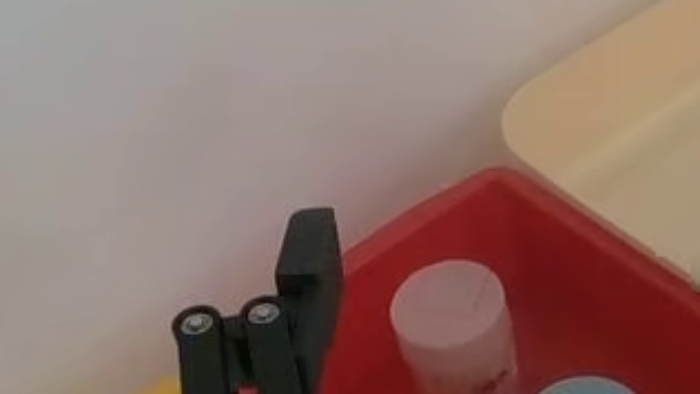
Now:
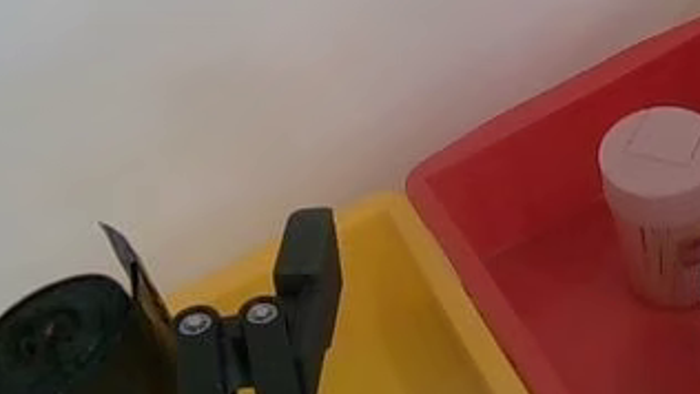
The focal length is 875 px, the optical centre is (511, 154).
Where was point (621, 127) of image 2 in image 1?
[410, 284]
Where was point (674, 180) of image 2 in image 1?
[462, 330]
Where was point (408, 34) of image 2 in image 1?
[196, 211]
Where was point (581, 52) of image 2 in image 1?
[368, 213]
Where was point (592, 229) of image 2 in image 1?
[392, 384]
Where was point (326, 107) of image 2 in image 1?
[112, 291]
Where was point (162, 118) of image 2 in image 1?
out of view
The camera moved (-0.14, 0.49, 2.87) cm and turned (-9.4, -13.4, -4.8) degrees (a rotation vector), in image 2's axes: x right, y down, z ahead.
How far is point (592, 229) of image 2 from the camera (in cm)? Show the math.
In image 1: (392, 384)
Lens distortion: small
Without the rotation = (392, 384) rotated by (9.4, 13.4, 4.8) degrees = (586, 232)
Disparity in x = 586 - 592 = -6 px, too small to triangulate
Depth by eye ≈ 43.7 cm
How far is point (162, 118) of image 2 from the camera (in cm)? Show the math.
In image 1: out of view, so can't triangulate
Depth by eye ≈ 38.4 cm
